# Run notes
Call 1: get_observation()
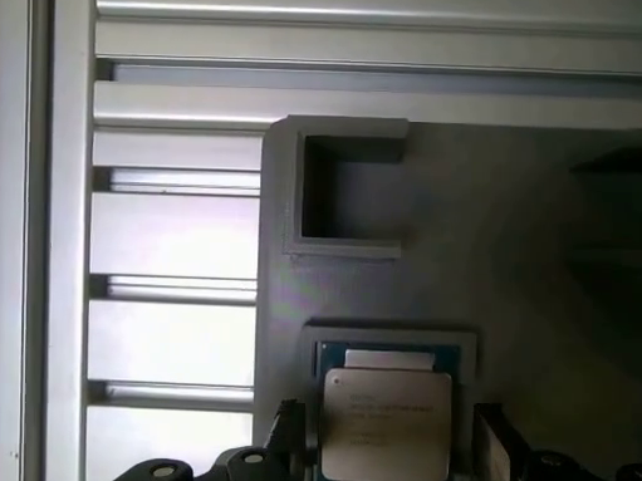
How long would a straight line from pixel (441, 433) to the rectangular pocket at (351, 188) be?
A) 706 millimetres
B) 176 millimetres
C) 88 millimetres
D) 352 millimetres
C)
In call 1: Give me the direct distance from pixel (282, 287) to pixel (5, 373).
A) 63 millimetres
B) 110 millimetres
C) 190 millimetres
B)
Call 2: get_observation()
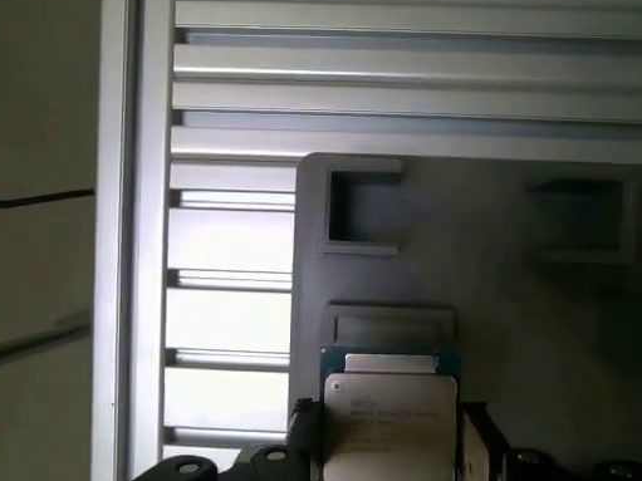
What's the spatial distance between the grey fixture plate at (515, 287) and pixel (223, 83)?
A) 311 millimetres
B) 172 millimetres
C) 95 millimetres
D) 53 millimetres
B)
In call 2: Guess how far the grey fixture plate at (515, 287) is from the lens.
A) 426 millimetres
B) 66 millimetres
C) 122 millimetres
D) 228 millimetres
D)
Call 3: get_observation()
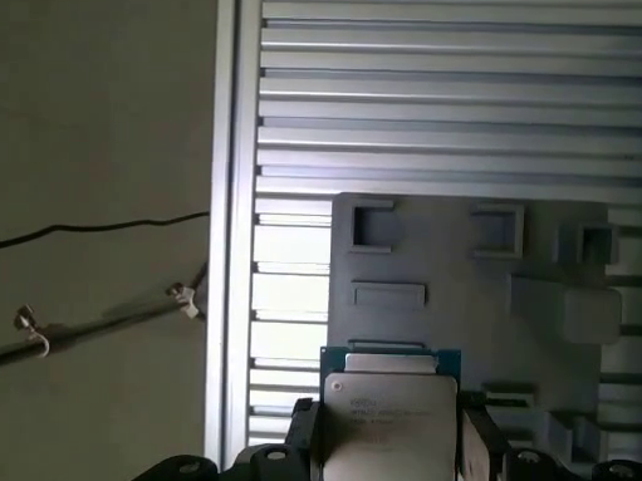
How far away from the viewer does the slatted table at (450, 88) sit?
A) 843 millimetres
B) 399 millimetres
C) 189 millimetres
B)
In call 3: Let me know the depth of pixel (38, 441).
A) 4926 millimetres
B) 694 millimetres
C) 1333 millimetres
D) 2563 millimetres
C)
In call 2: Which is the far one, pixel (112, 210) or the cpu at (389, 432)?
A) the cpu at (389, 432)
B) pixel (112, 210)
B)
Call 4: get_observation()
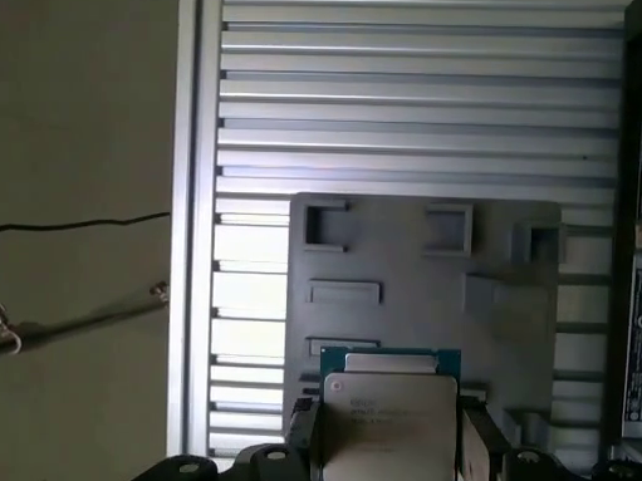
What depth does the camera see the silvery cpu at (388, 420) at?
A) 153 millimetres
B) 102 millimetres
A)
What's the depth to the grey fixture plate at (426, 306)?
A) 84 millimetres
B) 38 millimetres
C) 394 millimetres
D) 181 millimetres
C)
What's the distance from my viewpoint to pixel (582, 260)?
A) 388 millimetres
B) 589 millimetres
A)
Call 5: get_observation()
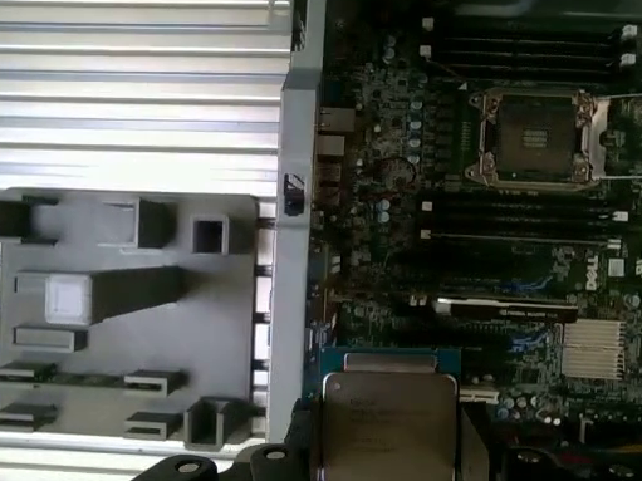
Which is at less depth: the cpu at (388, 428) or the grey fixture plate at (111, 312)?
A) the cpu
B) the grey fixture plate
A)
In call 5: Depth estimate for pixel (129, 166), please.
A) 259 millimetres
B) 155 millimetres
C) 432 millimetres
C)
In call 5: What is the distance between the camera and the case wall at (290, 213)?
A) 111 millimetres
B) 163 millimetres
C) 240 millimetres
C)
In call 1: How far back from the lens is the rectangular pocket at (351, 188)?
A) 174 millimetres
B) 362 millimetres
A)
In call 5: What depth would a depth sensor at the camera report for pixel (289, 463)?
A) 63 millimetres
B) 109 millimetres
B)
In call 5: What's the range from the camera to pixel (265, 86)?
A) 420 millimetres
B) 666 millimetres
A)
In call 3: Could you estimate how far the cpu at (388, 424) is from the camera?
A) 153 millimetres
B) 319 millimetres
A)
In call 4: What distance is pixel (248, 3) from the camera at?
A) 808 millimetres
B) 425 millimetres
B)
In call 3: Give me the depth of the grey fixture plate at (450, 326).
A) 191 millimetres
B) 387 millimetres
B)
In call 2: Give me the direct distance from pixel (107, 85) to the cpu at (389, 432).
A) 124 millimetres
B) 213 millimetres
B)
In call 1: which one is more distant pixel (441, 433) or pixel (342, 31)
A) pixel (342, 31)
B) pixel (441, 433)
A)
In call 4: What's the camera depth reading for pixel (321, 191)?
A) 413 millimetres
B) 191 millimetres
A)
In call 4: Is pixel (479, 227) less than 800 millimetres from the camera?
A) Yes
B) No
A)
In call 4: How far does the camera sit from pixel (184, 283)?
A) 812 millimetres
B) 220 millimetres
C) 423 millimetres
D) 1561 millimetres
C)
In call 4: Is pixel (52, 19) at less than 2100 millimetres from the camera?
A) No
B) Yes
B)
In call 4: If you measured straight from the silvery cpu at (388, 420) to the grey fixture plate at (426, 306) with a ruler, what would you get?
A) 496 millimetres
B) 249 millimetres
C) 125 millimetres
B)
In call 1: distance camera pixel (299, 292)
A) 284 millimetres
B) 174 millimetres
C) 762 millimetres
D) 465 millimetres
B)
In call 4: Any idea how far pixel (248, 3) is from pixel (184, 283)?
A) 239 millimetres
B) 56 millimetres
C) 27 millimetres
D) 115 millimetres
A)
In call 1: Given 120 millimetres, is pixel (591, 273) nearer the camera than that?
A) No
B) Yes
A)
